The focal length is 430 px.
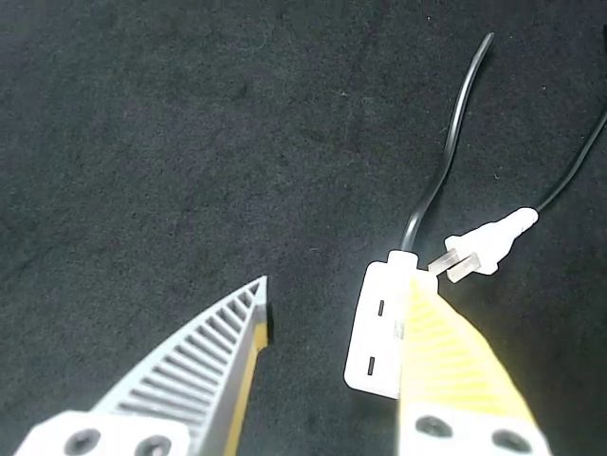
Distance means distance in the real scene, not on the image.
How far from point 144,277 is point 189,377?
10.6 cm

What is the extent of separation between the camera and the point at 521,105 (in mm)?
212

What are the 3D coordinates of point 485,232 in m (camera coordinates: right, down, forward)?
(0.079, 0.004, 0.179)

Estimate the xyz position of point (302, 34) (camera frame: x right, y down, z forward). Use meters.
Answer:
(0.005, -0.100, 0.231)

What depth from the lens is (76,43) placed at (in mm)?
234

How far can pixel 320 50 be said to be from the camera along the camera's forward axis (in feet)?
0.74

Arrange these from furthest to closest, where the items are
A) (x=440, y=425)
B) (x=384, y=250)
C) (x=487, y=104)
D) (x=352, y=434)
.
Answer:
1. (x=487, y=104)
2. (x=384, y=250)
3. (x=352, y=434)
4. (x=440, y=425)

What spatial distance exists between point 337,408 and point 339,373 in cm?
1.3

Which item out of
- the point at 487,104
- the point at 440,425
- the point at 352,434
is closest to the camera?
the point at 440,425

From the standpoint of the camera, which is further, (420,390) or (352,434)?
(352,434)

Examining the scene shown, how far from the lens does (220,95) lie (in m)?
0.22

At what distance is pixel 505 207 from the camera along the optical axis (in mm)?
194

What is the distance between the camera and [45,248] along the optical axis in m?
0.20

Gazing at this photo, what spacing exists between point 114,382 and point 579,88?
254 mm

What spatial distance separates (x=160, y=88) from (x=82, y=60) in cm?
4.8

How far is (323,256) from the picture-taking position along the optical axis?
0.19m

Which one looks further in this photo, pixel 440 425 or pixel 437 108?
pixel 437 108

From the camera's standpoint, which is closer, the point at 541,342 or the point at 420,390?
the point at 420,390

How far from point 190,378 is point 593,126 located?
0.709ft

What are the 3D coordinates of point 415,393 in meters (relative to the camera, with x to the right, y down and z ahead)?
(0.024, 0.034, 0.086)

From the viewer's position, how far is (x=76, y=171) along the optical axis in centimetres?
20.8

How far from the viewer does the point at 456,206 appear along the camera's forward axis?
0.20 metres

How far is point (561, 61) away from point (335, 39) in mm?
116
